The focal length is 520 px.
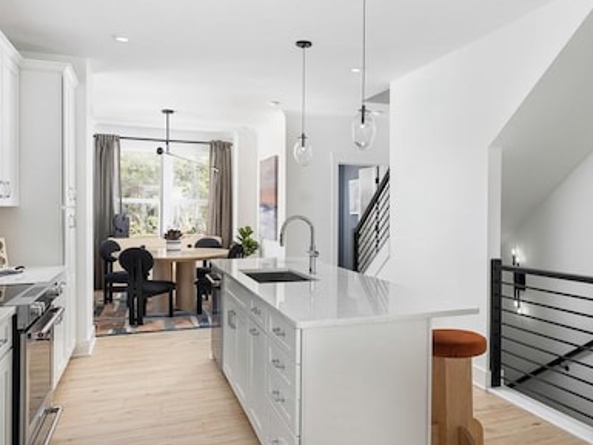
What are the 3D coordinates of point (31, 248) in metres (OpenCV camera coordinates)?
(-1.99, 0.20, 4.20)

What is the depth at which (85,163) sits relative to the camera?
4.86 meters

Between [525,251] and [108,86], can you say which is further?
[108,86]

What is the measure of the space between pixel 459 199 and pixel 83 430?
10.2ft

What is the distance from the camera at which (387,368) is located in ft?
7.17

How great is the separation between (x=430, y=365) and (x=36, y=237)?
3.25 m

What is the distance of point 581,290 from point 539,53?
2083mm

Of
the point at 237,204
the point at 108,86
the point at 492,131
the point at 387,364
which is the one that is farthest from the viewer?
the point at 237,204

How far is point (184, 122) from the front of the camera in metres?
8.56

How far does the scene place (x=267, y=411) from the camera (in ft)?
8.55

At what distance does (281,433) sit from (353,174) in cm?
615

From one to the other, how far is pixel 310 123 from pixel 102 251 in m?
3.54

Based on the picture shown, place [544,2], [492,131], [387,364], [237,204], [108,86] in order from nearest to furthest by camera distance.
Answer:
[387,364]
[544,2]
[492,131]
[108,86]
[237,204]

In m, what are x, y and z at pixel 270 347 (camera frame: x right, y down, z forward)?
(-0.12, 0.61, 2.55)

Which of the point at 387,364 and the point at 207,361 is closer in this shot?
the point at 387,364

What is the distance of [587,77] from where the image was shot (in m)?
3.36

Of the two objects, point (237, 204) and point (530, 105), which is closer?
point (530, 105)

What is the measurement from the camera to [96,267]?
9151 mm

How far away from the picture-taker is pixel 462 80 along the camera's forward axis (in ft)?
13.7

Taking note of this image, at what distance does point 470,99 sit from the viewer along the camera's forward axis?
4074 millimetres

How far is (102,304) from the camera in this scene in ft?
24.4

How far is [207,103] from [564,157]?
4448 mm

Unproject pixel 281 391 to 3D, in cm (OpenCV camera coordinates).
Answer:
(-6, 76, 234)
